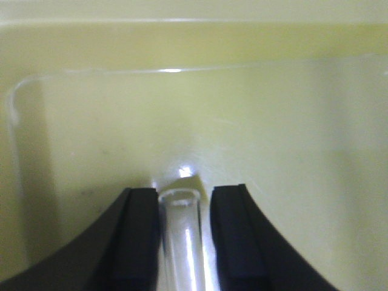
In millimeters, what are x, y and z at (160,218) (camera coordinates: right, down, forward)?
(-10, 30, 105)

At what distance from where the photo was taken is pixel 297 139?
171 mm

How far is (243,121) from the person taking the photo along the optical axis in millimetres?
160

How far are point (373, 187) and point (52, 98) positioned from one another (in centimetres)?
18.6

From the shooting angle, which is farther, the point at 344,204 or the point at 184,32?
the point at 344,204

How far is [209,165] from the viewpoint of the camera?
15.2 centimetres

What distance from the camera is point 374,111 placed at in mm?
189

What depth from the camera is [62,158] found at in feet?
0.432

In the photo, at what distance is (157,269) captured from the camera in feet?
0.272

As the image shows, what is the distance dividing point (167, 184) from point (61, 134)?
2.11 inches

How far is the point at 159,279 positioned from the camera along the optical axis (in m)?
0.136

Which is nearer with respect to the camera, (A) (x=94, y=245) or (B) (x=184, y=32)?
(A) (x=94, y=245)

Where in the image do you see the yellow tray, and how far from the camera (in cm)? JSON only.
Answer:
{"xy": [273, 120], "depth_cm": 16.6}

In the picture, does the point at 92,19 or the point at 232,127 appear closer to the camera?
the point at 92,19

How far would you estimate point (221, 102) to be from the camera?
0.155 meters

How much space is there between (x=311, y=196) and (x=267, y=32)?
0.095 m

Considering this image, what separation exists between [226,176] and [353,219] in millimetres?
84

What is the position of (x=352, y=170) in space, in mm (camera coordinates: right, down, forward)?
(98, 22, 178)
